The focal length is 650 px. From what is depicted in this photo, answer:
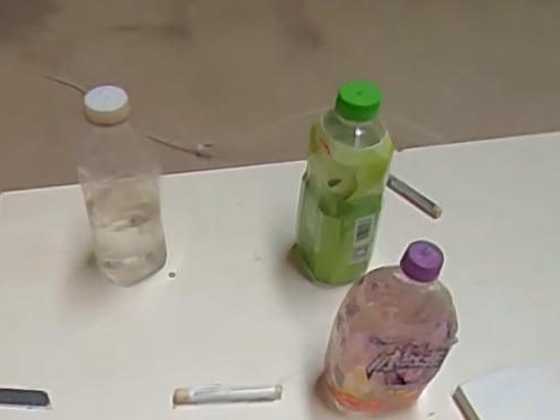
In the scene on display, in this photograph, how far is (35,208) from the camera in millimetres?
786

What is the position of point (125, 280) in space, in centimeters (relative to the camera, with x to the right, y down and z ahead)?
(-16.9, 7.8, 71.6)

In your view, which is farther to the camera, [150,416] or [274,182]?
[274,182]

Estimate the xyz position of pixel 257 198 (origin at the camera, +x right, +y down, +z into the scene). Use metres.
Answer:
(-0.027, -0.014, 0.795)

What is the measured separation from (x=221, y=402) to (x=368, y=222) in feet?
0.73

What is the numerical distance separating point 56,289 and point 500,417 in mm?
474

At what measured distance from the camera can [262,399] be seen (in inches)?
24.20

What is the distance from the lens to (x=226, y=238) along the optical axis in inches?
29.81

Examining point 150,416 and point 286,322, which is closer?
point 150,416

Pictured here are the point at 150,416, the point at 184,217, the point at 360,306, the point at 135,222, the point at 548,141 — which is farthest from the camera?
the point at 548,141

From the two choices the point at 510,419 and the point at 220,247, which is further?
the point at 220,247

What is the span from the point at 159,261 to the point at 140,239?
0.151 ft

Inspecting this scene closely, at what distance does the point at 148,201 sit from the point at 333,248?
0.674 ft

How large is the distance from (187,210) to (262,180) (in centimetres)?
10.5

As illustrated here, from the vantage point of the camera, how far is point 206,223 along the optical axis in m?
0.77

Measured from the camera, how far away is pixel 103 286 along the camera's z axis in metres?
0.72

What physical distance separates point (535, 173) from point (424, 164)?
0.14 metres

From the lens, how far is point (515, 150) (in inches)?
34.46

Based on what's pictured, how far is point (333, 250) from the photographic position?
0.68 meters

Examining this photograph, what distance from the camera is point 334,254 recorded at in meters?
0.68

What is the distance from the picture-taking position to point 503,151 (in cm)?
87.4

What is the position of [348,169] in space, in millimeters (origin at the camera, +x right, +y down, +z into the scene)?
(62, -37, 594)

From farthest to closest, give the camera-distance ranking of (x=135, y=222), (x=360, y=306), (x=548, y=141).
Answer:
1. (x=548, y=141)
2. (x=135, y=222)
3. (x=360, y=306)
